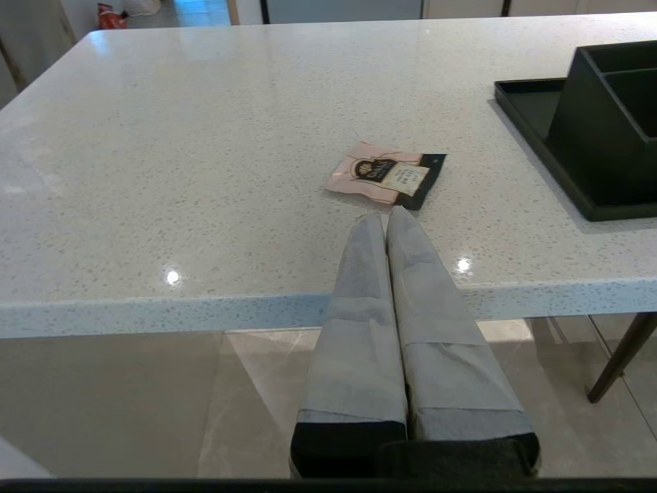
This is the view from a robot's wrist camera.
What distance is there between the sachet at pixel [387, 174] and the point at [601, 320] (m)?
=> I'd say 1.228 m.
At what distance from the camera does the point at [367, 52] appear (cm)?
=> The point at [367, 52] sits about 63.6 cm away.
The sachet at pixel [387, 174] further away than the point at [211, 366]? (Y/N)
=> N
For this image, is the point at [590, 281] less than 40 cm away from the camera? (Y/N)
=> Y
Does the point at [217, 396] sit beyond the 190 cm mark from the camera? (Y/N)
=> N
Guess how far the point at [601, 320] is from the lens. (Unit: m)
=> 1.311 m.
